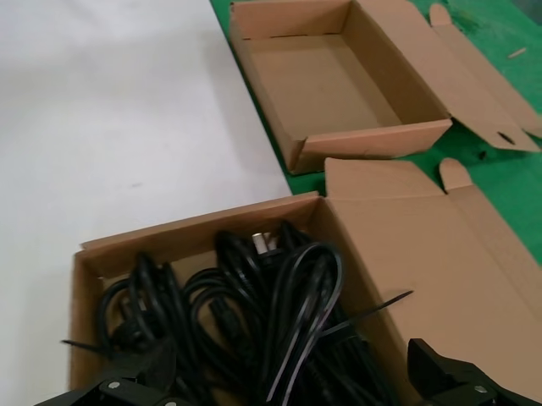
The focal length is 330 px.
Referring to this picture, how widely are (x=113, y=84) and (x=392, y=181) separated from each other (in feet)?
1.063

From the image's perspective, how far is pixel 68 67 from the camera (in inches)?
14.82

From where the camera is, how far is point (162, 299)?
21.7 centimetres

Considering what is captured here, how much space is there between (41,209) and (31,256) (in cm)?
4.4

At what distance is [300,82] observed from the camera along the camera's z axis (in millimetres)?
429

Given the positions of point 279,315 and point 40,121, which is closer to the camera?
point 279,315

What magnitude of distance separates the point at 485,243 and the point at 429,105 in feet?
0.540

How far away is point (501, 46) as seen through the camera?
0.558 metres

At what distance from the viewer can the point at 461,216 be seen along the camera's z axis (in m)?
0.347

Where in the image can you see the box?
[195, 233]

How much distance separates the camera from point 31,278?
25.3 cm

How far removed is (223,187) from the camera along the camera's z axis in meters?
0.324

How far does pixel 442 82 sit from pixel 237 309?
0.375 metres

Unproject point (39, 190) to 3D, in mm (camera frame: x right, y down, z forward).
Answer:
(-207, -13, 292)

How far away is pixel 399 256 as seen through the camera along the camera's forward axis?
272 mm

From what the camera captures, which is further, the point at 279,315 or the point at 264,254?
the point at 264,254

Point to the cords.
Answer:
(271, 313)

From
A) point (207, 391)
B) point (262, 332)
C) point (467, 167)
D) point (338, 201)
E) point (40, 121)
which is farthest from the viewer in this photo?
point (467, 167)

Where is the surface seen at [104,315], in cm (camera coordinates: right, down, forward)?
(-11.3, 7.4, 22.2)
